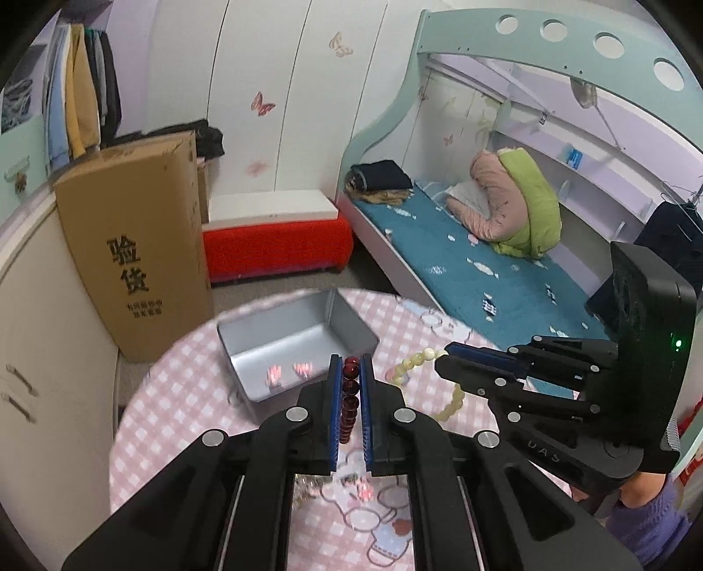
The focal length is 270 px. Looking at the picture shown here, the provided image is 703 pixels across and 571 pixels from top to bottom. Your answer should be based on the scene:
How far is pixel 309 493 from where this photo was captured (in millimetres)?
205

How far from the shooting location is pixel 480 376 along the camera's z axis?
5.94 inches

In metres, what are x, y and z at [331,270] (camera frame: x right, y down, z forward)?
(-0.126, -0.142, 1.615)

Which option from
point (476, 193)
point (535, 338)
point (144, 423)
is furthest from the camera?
point (476, 193)

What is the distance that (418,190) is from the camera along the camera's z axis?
1.73m

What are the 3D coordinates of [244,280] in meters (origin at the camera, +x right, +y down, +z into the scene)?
(-0.593, -0.075, 1.411)

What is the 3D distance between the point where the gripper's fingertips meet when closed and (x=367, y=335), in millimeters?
161

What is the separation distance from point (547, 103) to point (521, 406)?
6.785ft

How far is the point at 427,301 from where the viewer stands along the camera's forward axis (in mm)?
998

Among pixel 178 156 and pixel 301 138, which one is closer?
pixel 178 156

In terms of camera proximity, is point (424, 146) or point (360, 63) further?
point (424, 146)

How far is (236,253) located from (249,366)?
104.5 centimetres

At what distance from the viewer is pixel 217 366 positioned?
28.5 cm

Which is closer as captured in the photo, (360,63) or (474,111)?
(360,63)

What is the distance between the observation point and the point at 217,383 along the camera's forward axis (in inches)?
10.62

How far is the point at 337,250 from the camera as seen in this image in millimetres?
1463

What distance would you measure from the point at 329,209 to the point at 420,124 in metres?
0.85

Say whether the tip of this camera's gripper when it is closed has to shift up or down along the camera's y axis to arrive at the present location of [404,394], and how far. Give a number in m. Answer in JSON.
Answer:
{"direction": "down", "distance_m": 0.086}

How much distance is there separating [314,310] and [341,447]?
165 millimetres

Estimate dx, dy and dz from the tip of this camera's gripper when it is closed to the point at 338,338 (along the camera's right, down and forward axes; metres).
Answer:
(-0.019, 0.022, 0.220)

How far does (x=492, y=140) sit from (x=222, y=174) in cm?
192.6

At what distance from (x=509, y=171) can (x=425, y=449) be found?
162.1 centimetres

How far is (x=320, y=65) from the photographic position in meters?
1.01

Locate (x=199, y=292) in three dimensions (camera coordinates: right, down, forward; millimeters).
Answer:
(-539, -7, 849)

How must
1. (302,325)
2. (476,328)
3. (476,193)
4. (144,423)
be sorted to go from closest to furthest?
(144,423) → (302,325) → (476,328) → (476,193)

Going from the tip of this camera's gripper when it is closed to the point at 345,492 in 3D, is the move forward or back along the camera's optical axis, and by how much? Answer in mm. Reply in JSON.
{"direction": "forward", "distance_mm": 82}

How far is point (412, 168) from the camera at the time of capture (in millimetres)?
1674
